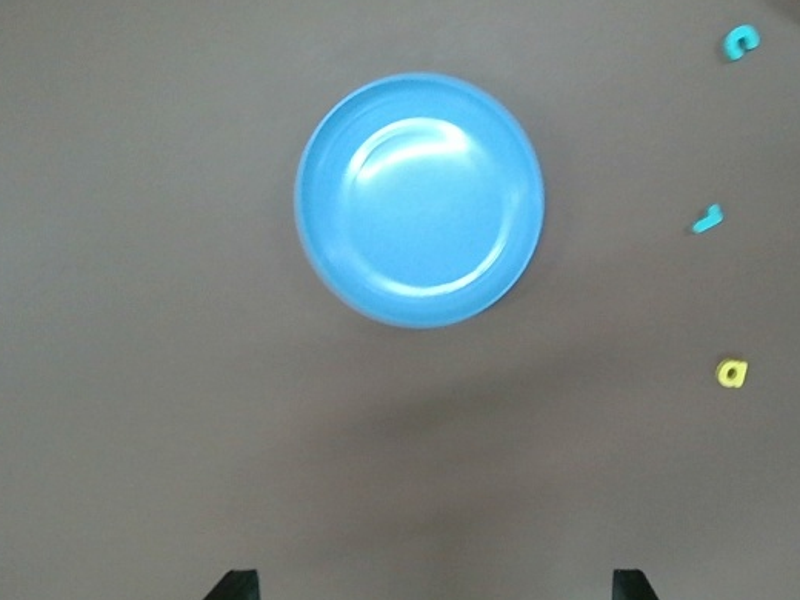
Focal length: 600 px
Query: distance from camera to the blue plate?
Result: 0.492 m
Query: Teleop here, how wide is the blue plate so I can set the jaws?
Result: 0.196 m
